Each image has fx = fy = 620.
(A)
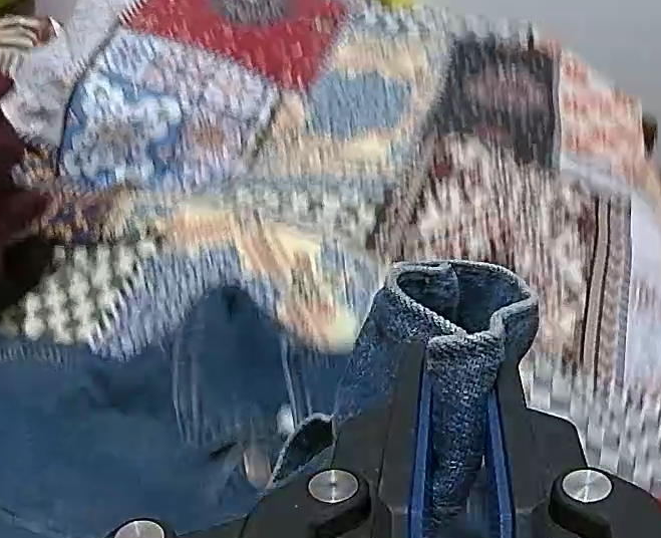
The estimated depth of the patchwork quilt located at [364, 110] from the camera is 659 millimetres.
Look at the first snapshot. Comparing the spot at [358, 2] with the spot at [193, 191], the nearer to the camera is the spot at [193, 191].
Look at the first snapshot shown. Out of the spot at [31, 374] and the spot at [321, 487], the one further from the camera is the spot at [31, 374].
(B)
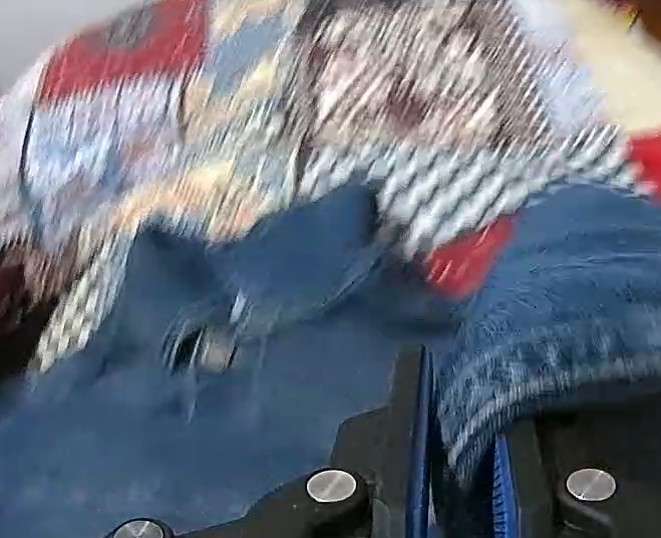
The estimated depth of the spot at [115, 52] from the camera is 778 millimetres.
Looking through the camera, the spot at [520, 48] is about 529 millimetres away.
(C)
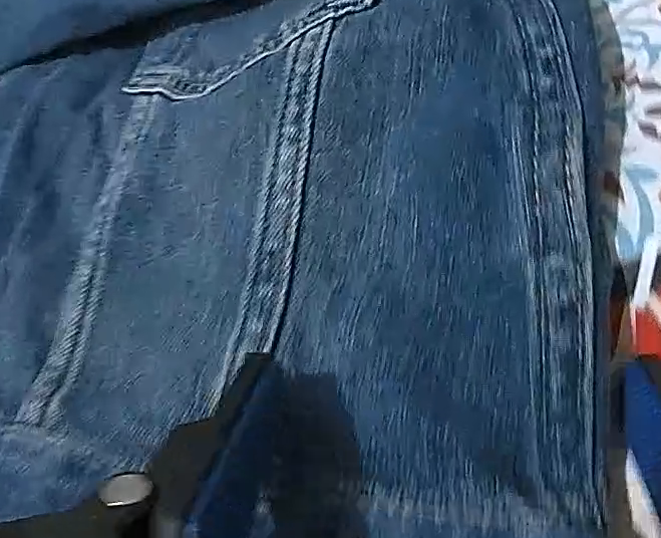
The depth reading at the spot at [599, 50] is 134 millimetres.
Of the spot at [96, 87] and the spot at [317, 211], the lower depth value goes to the spot at [317, 211].
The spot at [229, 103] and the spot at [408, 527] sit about 135 millimetres from each other.
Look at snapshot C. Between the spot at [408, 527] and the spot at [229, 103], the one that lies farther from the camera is the spot at [229, 103].
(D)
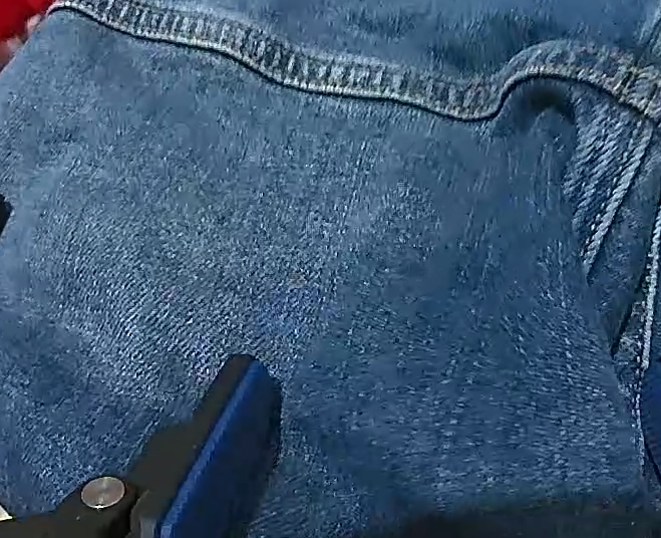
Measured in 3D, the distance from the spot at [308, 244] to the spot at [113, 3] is 105 millimetres.
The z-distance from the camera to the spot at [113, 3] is 170 millimetres.
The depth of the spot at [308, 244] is 131 millimetres.
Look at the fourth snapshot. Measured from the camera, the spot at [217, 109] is 150 millimetres away.
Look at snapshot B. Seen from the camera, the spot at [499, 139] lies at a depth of 489 millimetres.
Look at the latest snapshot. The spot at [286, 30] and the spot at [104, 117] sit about 54 millimetres from each other.
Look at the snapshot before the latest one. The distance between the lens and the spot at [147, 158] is 195 millimetres.
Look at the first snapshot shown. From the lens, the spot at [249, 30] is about 704 millimetres away.
